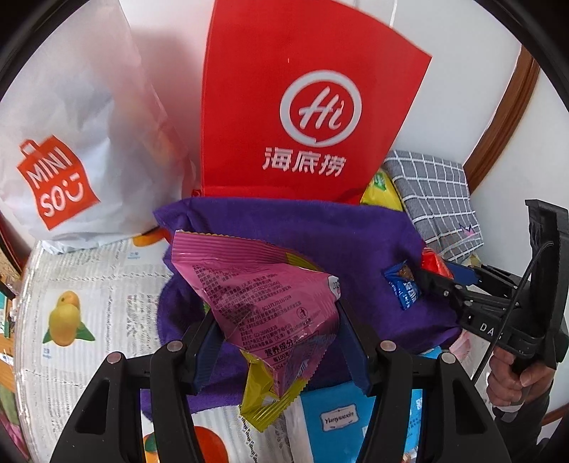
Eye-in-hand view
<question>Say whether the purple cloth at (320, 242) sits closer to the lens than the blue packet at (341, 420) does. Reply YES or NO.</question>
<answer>NO</answer>
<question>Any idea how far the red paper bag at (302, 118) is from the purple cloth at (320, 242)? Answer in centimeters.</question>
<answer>15.4 centimetres</answer>
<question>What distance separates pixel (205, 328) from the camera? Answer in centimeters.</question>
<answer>8.2 centimetres</answer>
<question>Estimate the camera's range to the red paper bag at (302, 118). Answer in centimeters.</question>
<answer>18.4 centimetres</answer>
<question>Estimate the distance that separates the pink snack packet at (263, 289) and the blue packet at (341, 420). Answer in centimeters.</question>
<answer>11.1 centimetres</answer>
